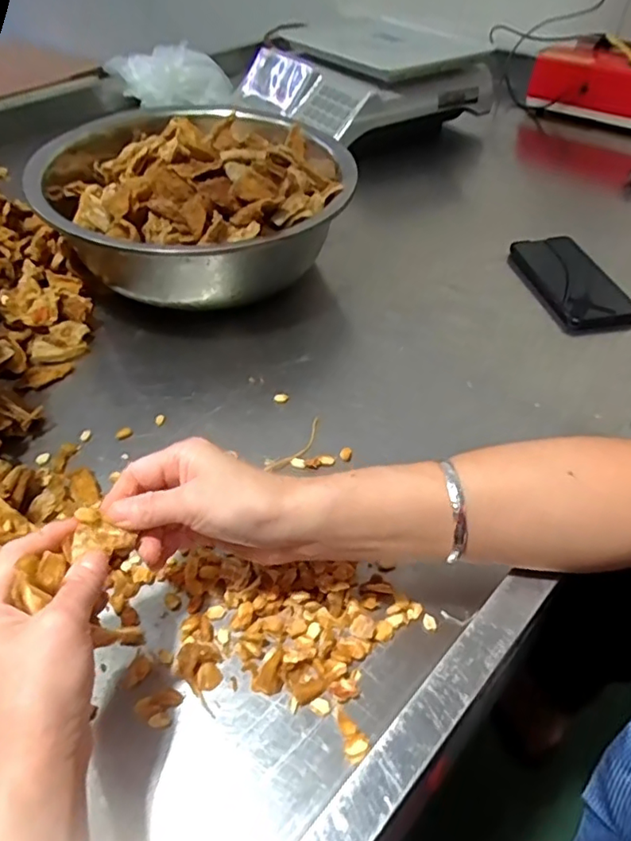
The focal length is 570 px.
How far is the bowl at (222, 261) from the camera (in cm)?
64.4
